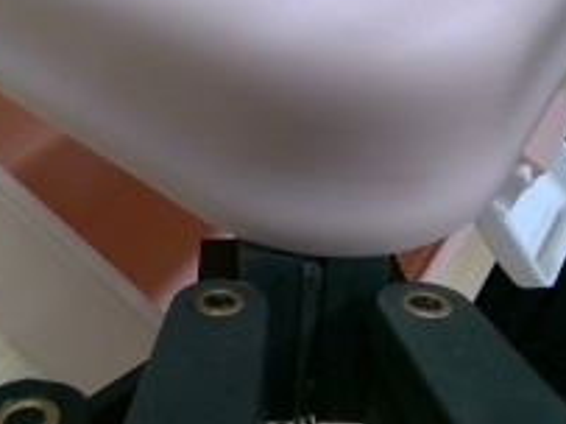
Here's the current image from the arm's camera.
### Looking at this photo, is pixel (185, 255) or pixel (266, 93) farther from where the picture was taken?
Pixel (185, 255).

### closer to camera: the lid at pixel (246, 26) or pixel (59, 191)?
The lid at pixel (246, 26).

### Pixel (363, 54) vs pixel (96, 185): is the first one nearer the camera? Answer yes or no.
Yes.

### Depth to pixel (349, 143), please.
Around 6.7 cm.

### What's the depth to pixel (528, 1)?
Around 8.4 cm.

